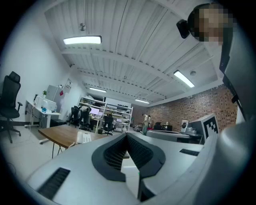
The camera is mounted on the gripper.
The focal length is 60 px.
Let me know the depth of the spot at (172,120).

277.9 cm

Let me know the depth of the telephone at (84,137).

51.7 cm

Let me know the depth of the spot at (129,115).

463.8 cm

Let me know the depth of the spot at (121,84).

310.6 cm

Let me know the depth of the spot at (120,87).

387.9 cm

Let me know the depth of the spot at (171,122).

276.2 cm

